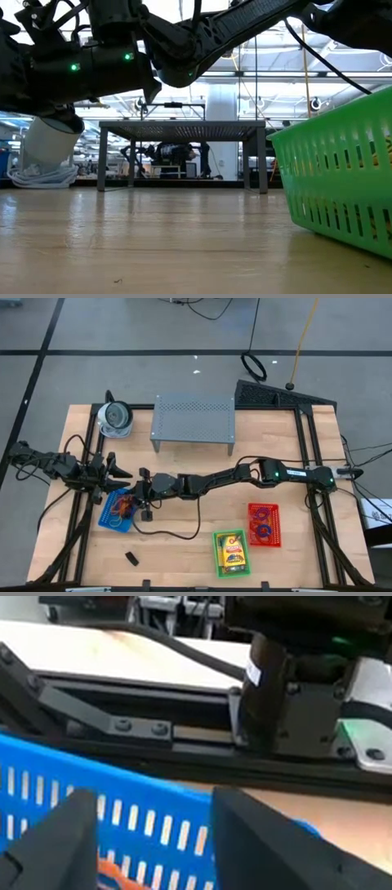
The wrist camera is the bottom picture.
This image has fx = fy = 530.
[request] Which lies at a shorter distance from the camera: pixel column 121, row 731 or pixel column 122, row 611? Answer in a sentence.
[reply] Pixel column 121, row 731 and pixel column 122, row 611 differ in depth, and the closer of them is pixel column 121, row 731.
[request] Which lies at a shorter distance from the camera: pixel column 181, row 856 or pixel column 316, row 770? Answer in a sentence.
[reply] Pixel column 181, row 856 and pixel column 316, row 770 differ in depth, and the closer of them is pixel column 181, row 856.
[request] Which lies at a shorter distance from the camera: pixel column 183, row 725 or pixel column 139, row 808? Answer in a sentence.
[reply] Pixel column 183, row 725 and pixel column 139, row 808 differ in depth, and the closer of them is pixel column 139, row 808.
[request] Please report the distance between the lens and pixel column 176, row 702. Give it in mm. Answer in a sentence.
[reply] Looking through the camera, pixel column 176, row 702 is about 324 millimetres away.
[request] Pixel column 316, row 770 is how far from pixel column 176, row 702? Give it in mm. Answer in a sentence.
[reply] Between pixel column 176, row 702 and pixel column 316, row 770, the distance is 89 millimetres.
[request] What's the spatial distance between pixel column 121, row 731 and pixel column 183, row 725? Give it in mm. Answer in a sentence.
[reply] The vector from pixel column 121, row 731 to pixel column 183, row 725 has a length of 54 millimetres.
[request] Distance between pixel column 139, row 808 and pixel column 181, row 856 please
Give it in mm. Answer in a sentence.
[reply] The estimated distance from pixel column 181, row 856 to pixel column 139, row 808 is 25 millimetres.
